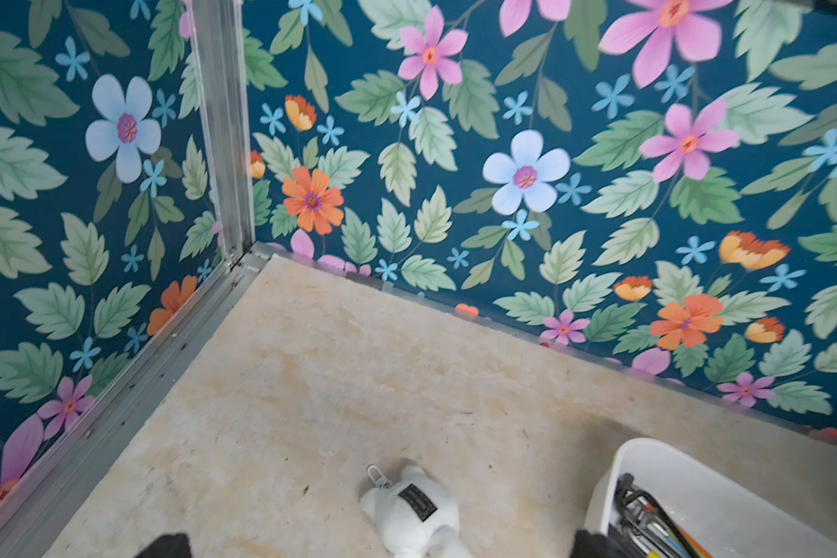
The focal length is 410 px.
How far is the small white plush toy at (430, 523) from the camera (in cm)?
32.4
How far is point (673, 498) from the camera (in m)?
0.399
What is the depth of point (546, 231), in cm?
48.0
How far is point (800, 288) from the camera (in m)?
0.441
